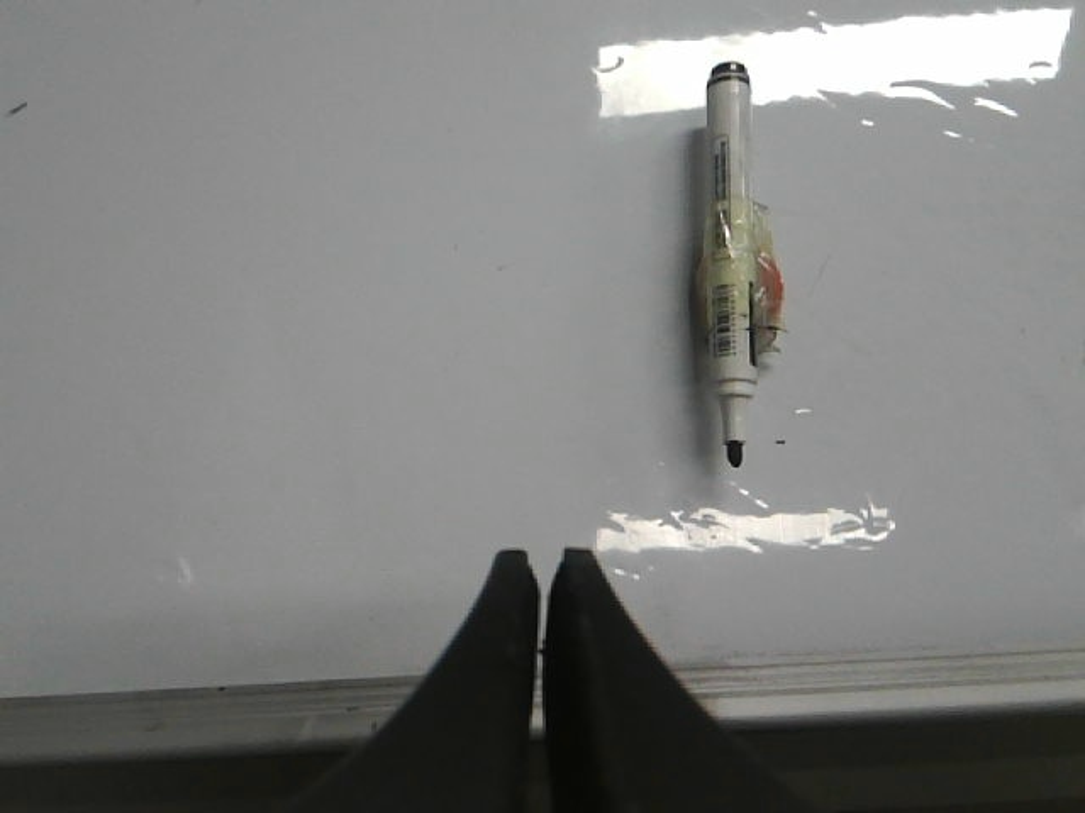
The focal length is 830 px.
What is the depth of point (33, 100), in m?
0.309
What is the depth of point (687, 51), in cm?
31.2
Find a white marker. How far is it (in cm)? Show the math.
Pixel: (729, 261)
Endpoints: (729, 63), (729, 461)
Size in pixels = 461 − 63 = 398 px
Real size ≈ 13.4 cm
Depth = focal length × real size / size in pixels = 830 × 13.4 / 398 = 27.9 cm
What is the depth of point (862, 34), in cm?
31.2
